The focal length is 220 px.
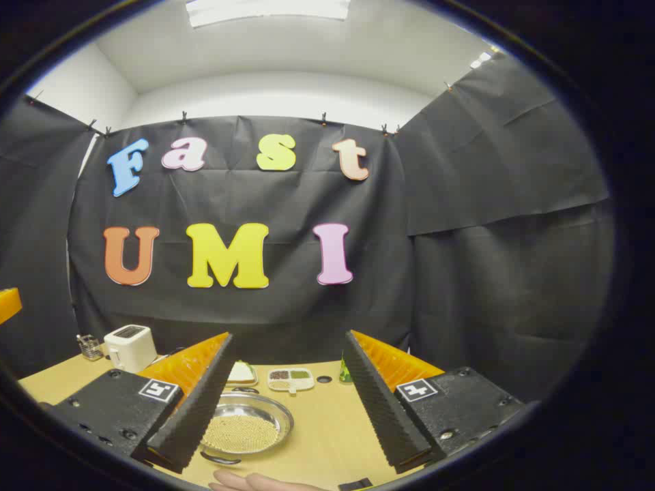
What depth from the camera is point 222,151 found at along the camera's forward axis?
93.9cm

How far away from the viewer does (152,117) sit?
3.230 ft

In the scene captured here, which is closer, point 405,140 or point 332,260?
point 332,260

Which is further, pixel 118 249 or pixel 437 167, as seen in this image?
pixel 437 167

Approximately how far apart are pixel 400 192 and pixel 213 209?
3.177 feet

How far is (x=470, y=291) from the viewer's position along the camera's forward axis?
720 millimetres

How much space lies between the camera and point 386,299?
102.8 centimetres

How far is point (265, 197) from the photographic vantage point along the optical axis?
3.176 feet

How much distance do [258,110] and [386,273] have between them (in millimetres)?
1420

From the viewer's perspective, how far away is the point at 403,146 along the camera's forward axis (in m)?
1.162

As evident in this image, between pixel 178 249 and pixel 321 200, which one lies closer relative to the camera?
pixel 178 249

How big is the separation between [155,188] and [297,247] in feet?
2.530

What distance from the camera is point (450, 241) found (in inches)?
33.55

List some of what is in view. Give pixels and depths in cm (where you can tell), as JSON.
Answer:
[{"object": "pot", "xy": [243, 427]}, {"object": "small plate", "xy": [241, 372], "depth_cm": 60.7}, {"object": "divided dish", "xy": [290, 378], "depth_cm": 63.3}, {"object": "dark loop handle", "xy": [219, 459]}]

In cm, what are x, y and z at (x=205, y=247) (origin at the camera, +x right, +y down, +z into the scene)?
(-52.6, 0.6, 84.5)

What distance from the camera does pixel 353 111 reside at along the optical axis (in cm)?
135.2

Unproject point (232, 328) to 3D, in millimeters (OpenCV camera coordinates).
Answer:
(-402, 414, 829)

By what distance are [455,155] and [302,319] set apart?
109.9cm
